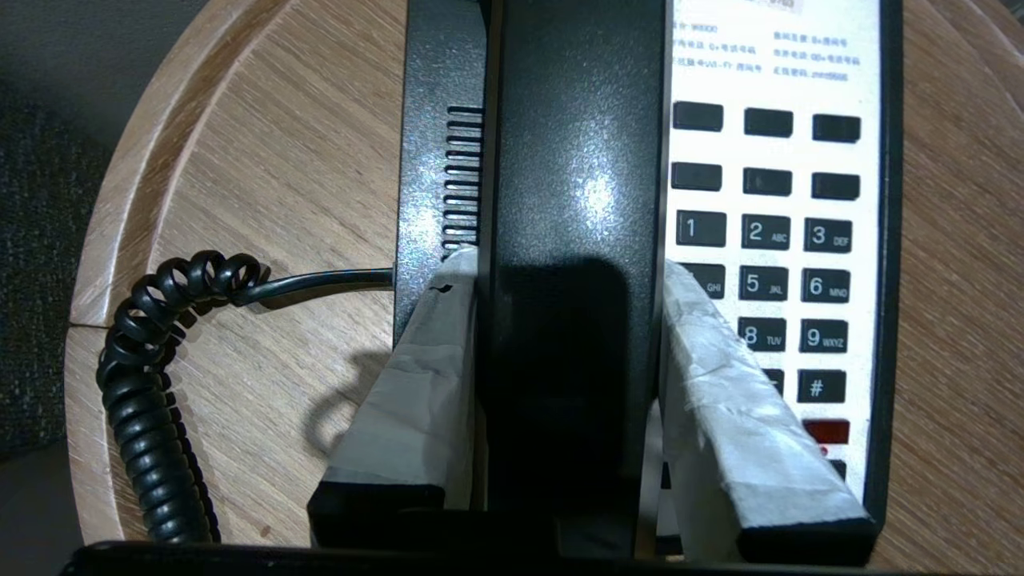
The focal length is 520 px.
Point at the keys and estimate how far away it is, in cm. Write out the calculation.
Pixel: (768, 233)
Opposite edges: (742, 232), (790, 232)
Apparent size = 790 - 742 = 48 px
Real size ~ 1.5 cm
Depth = focal length * real size / apparent size = 520 * 1.5 / 48 = 16.2 cm
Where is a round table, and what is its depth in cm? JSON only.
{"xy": [265, 143], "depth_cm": 18.4}
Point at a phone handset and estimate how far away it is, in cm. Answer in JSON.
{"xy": [576, 200], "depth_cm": 11.1}
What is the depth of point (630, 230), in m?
0.111
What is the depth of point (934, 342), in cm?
21.4
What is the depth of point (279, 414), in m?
0.172
